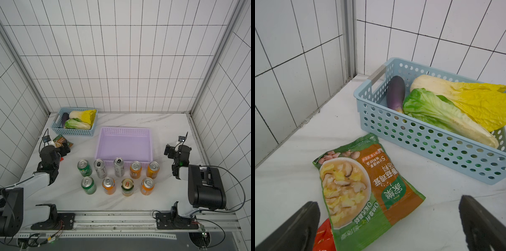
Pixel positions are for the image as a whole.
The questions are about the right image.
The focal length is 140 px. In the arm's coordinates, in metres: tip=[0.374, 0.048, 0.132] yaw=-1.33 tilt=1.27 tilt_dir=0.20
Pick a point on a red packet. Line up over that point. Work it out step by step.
Red packet: at (324, 234)
Where the gripper would land: (370, 237)
Gap right in the image ≈ -0.052 m
Gap up in the image ≈ 0.001 m
Image right, in the arm's axes = (cos(yaw), sin(yaw)) = (cos(-1.33), sin(-1.33)) = (0.238, -0.971)
Image up, in the arm's axes = (-sin(yaw), cos(yaw)) = (0.971, 0.238)
Move = gap right × image right + gap up × image up = -0.052 × (0.238, -0.971) + 0.001 × (0.971, 0.238) = (-0.011, 0.051) m
Target = tip + move = (0.374, 0.048) + (-0.011, 0.051) = (0.363, 0.099) m
Length of the move = √((-0.011)² + 0.051²) = 0.052 m
Lined up before moving (within 0.02 m)? 0.052 ≥ 0.02, so no
